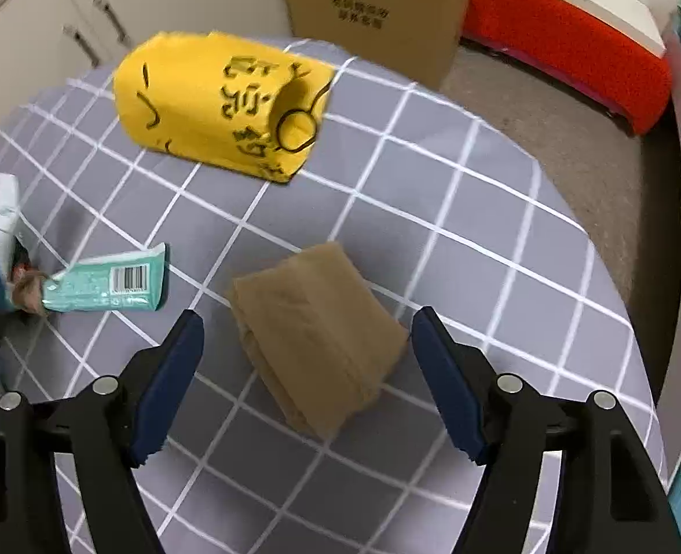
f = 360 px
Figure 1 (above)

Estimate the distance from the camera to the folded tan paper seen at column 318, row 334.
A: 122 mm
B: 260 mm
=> A: 122 mm
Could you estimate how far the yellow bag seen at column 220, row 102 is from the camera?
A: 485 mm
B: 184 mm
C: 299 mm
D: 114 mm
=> D: 114 mm
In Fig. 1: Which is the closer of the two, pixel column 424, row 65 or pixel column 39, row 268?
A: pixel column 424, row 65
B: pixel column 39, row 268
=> B: pixel column 39, row 268
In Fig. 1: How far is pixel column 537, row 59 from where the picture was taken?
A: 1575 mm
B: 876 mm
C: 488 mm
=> B: 876 mm
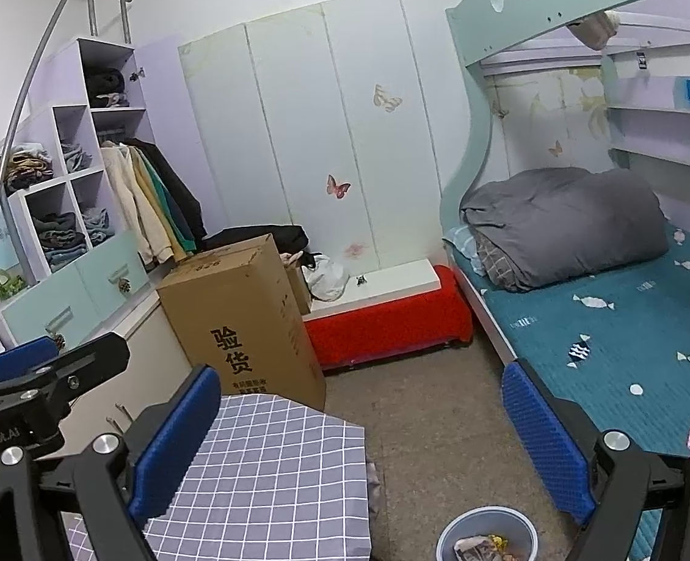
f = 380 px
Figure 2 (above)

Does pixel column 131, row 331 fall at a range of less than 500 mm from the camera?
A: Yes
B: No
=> B: No
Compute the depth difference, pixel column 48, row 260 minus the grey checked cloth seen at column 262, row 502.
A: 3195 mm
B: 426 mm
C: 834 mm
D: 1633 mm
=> B: 426 mm
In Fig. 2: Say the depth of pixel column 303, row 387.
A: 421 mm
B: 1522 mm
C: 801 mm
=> B: 1522 mm
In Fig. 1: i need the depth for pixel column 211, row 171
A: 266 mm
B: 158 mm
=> B: 158 mm
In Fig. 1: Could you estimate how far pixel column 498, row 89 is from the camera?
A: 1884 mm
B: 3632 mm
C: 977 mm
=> C: 977 mm
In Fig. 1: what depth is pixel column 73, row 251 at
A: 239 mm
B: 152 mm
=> B: 152 mm
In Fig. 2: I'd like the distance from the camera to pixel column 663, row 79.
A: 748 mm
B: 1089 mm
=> B: 1089 mm
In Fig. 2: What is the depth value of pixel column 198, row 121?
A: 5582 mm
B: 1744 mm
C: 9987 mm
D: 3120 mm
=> B: 1744 mm
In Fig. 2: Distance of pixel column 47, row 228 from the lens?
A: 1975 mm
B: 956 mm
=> B: 956 mm
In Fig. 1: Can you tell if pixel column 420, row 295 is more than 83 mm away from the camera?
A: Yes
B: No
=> A: Yes
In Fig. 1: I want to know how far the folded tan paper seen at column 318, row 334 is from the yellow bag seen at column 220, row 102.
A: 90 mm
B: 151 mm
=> A: 90 mm
